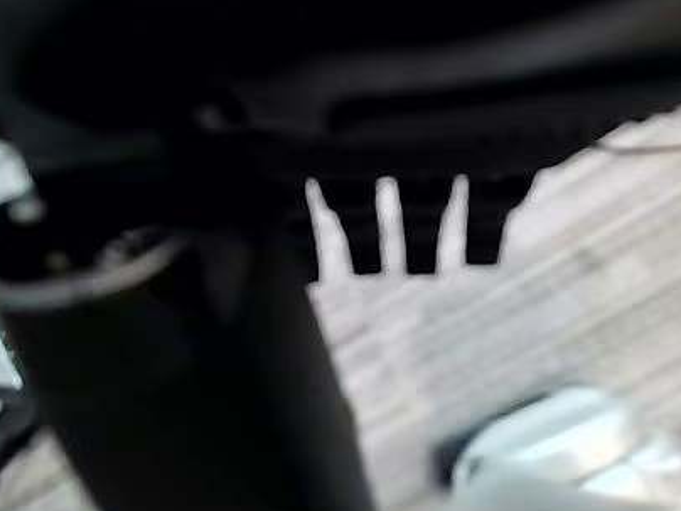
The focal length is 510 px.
nearest to cam (pixel <531, 279>|pixel <388, 122>)	pixel <388, 122>
range offset pixel <390, 331> behind pixel <26, 139>	57 cm
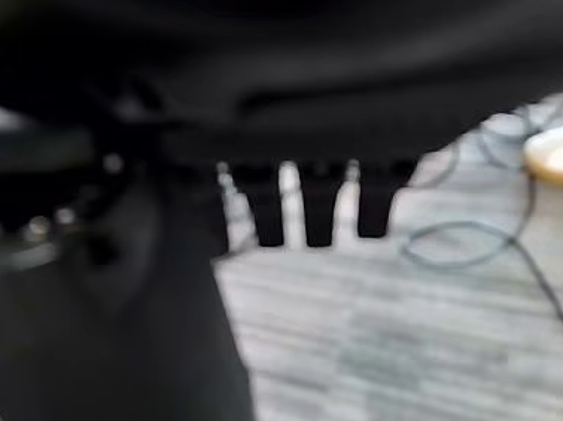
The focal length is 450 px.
nearest to cam (pixel <542, 186>|pixel <352, 104>)	pixel <352, 104>
range offset pixel <252, 356> behind pixel <85, 136>	59 cm
